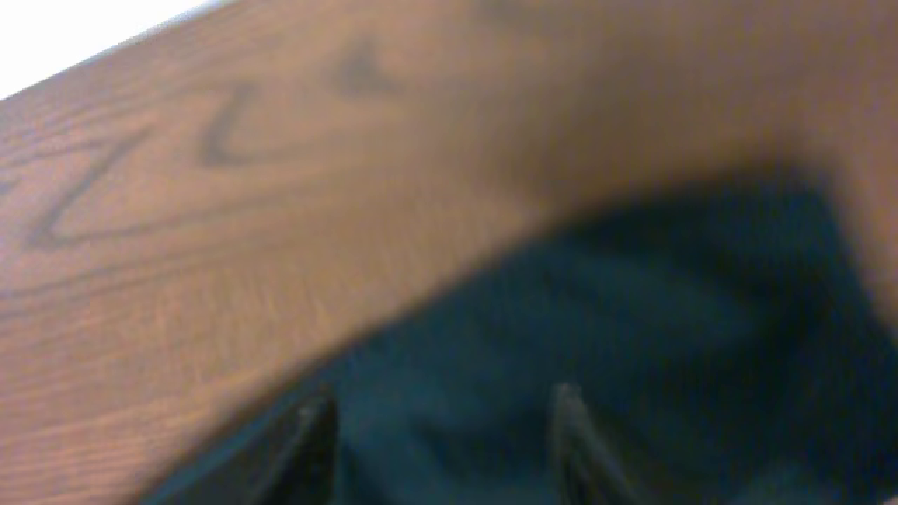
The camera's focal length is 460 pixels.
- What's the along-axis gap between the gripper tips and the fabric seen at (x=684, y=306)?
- Approx. 8.6 cm.
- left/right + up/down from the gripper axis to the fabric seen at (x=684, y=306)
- The gripper should go 9.6 cm right and 2.6 cm down.
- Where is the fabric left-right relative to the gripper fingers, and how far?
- 9.6 cm right, more or less.
